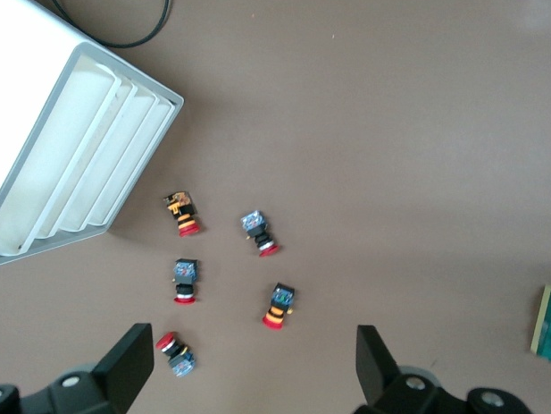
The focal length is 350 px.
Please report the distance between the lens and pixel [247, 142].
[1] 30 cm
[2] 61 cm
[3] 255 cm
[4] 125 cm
2
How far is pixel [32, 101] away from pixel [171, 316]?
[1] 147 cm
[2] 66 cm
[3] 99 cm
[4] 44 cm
4
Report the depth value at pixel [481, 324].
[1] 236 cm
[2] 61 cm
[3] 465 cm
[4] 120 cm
2
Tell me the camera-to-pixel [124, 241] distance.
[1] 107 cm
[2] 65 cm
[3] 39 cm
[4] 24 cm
2
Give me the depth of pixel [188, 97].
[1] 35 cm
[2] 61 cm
2
